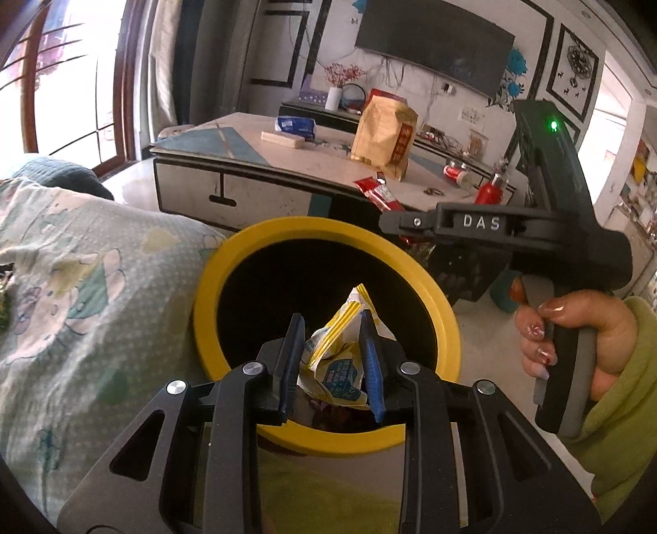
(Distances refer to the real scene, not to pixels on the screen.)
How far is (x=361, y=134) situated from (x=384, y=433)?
2.661 feet

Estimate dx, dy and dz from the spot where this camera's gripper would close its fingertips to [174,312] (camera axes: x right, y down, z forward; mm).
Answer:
(-105, 0, 18)

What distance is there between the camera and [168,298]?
0.15m

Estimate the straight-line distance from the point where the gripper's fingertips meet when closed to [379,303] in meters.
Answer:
0.23

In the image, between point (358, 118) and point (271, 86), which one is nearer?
point (358, 118)

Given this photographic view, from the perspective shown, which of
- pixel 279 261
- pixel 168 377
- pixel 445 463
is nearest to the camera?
pixel 445 463

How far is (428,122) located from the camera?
1.81 metres

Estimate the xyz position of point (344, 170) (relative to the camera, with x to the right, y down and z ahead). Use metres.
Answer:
(0.050, -0.278, 0.738)

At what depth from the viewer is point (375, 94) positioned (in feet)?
5.81

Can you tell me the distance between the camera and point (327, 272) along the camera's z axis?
1.147 ft

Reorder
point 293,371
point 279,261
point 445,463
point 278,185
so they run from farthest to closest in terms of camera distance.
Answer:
point 278,185, point 279,261, point 293,371, point 445,463

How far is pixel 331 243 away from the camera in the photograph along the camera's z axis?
0.33 metres

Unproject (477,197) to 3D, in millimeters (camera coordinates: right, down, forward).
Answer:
(518, -224, 749)

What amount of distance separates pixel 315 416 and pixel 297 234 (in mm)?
252

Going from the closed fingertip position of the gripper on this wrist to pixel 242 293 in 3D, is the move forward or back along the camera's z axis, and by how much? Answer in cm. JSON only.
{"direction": "forward", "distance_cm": 14.2}

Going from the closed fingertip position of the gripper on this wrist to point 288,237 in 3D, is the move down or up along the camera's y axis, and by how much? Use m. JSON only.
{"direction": "up", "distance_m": 0.064}

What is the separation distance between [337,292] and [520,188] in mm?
2453

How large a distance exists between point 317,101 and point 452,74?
117.1cm

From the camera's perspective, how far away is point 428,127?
1.82 metres

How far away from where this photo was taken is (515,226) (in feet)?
0.32

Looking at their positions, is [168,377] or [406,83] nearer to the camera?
[168,377]

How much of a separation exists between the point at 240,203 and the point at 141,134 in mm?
1485

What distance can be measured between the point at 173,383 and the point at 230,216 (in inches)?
31.89

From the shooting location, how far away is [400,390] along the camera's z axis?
6.9 centimetres

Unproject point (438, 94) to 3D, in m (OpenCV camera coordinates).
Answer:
(0.921, -1.399, 1.626)

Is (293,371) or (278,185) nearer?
(293,371)

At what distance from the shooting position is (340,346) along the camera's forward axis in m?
0.11
